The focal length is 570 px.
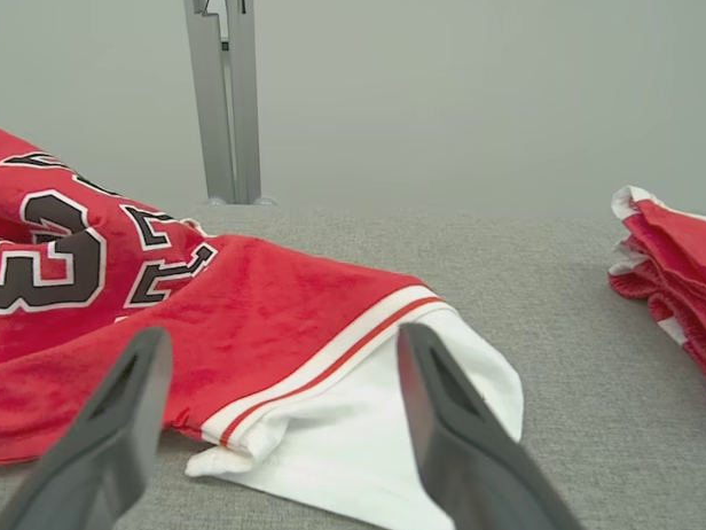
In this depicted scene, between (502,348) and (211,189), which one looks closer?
(502,348)

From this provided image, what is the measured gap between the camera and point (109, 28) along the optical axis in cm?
65.2

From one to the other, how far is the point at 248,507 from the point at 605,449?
0.15 m

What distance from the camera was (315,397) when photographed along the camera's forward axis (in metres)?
0.24

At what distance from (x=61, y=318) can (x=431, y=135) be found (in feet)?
1.86

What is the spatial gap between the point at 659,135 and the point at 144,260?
672 mm

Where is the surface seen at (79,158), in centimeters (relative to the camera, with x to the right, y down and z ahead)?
(-36.9, -14.6, 73.1)

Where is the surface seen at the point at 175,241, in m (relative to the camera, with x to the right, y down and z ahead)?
(-0.091, -0.012, 0.284)

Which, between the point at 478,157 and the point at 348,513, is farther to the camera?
the point at 478,157

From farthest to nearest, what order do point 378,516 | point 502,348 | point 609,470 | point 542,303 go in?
point 542,303, point 502,348, point 609,470, point 378,516

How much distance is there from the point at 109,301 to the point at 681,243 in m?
0.28

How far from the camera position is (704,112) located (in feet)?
2.36

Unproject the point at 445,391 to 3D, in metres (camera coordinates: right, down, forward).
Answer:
(0.014, 0.020, 0.092)

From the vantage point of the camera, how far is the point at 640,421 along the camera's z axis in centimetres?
26.7

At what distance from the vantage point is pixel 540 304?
34.1cm

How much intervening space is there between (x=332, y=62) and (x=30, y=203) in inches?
19.44

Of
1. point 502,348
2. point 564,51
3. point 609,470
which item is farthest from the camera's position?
point 564,51

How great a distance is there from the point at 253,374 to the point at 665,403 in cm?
18.9

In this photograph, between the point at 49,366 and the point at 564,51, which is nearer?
the point at 49,366

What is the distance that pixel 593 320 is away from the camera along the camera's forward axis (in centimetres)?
33.2

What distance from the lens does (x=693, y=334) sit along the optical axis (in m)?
0.30

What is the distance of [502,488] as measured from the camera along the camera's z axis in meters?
0.07

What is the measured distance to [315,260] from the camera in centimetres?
28.6
